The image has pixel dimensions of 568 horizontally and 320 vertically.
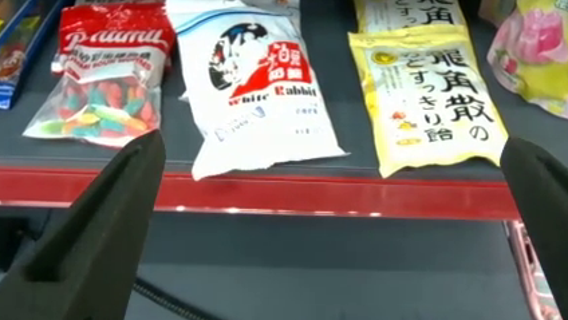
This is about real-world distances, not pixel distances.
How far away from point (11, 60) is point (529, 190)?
43.1cm

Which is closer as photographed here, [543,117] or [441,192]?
[441,192]

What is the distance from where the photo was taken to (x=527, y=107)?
0.380 meters

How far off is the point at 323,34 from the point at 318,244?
0.312 meters

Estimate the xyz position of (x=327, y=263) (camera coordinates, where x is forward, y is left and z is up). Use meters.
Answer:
(0.610, -0.061, -0.144)

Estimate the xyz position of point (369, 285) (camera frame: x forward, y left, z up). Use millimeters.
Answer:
(589, -115, -170)

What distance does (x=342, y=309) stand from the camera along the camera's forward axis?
569 mm

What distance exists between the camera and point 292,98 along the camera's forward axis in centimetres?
33.5

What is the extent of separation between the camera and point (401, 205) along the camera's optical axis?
1.112 feet

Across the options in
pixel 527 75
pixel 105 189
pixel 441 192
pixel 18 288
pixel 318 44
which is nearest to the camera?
pixel 18 288

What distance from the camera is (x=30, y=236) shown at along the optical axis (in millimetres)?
674

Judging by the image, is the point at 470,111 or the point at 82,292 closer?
the point at 82,292

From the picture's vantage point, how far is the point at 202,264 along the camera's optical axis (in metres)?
0.614

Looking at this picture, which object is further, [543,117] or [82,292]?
[543,117]

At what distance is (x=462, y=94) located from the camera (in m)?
0.357

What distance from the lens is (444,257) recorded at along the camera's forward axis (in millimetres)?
613

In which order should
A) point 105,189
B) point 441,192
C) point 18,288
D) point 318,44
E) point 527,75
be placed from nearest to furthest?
point 18,288 → point 105,189 → point 441,192 → point 527,75 → point 318,44

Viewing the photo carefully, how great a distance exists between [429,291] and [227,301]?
0.269 metres

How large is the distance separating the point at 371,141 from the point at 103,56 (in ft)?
0.770

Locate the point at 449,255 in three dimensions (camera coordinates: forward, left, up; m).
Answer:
(0.616, -0.235, -0.136)

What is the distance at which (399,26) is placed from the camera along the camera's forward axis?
1.377 feet

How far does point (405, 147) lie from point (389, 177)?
25 millimetres

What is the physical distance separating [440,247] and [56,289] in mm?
616
